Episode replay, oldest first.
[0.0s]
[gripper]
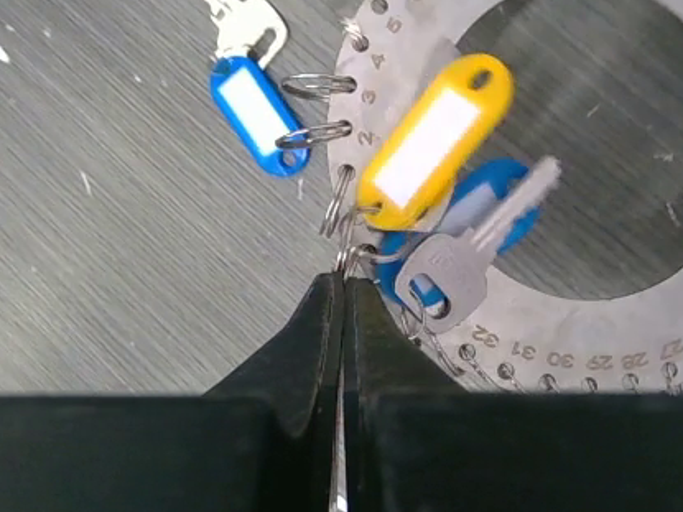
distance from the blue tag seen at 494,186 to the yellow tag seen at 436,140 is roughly 0.03 m
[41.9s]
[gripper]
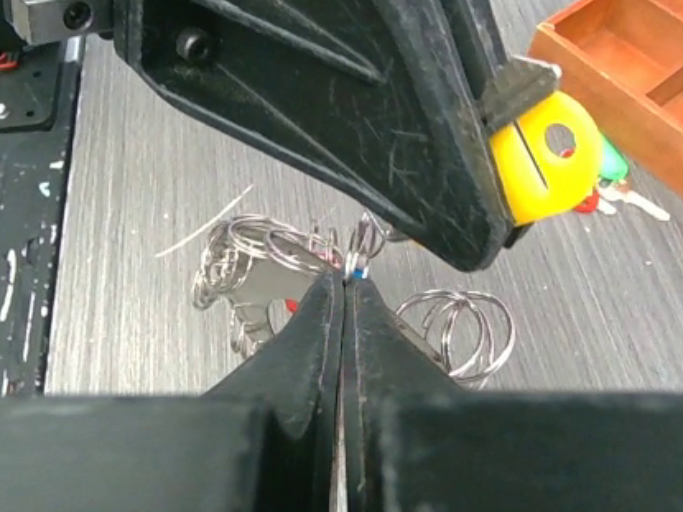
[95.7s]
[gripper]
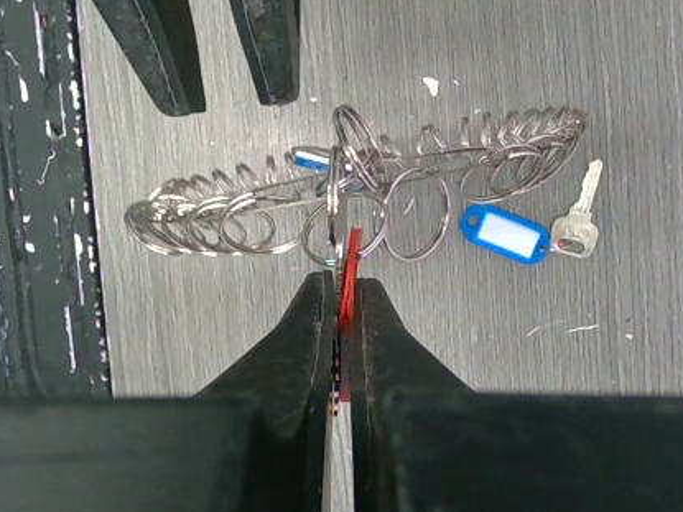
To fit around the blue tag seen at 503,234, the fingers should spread 0.02 m.
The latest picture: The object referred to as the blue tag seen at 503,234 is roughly 0.05 m long.
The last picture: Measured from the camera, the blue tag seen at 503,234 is 0.34 m away.
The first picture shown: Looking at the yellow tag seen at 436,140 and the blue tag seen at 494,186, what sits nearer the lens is the yellow tag.
